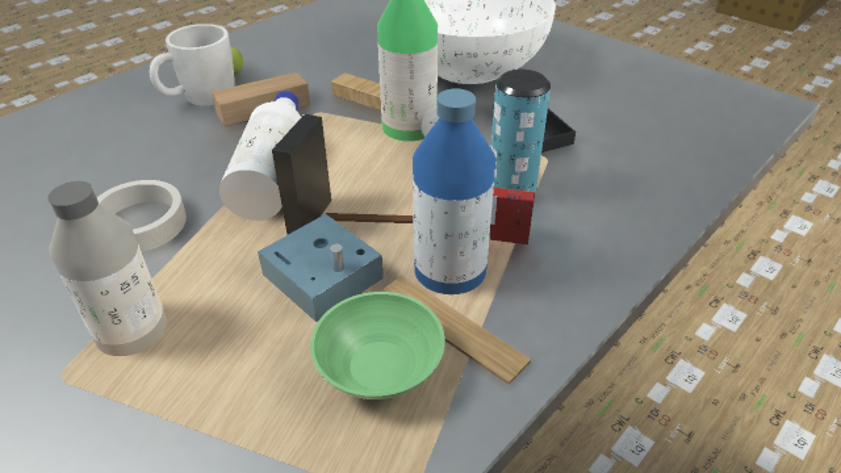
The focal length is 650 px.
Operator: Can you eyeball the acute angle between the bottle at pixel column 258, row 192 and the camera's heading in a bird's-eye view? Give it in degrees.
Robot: 2 deg
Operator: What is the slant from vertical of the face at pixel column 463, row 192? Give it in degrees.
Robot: 0 deg
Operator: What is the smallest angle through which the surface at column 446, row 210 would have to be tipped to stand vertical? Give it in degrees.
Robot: 0 deg
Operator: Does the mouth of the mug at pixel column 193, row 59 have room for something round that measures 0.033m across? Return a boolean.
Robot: True
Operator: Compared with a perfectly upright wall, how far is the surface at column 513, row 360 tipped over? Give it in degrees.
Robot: 90 deg
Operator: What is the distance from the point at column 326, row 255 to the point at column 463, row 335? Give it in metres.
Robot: 0.145m
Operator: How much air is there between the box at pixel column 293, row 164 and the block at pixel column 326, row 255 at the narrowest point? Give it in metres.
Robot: 0.013m
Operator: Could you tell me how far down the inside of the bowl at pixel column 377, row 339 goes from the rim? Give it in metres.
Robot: 0.031m
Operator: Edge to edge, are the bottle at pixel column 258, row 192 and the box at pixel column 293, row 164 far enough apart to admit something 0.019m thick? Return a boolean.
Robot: False
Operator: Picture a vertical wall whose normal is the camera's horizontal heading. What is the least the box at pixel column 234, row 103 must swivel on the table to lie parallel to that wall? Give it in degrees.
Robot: 28 deg
